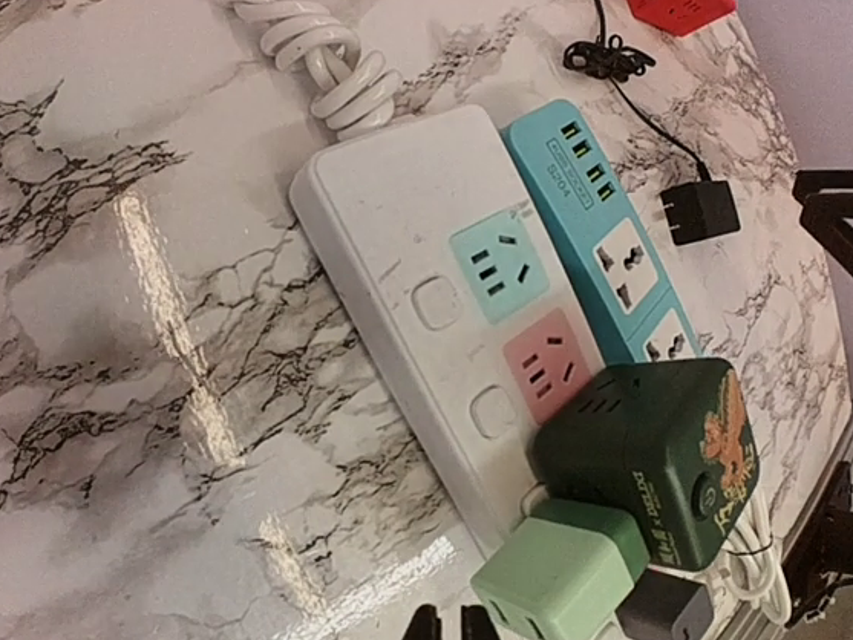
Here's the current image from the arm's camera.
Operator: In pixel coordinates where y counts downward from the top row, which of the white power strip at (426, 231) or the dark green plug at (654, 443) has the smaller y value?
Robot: the white power strip
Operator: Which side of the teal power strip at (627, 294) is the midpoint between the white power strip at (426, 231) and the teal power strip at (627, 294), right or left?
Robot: left
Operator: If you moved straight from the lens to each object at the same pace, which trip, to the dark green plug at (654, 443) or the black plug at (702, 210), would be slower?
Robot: the black plug
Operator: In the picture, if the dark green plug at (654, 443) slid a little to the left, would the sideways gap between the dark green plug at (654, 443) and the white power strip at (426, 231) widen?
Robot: no
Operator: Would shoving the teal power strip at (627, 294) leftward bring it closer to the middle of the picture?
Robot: yes
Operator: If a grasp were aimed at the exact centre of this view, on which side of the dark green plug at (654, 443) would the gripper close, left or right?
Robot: left
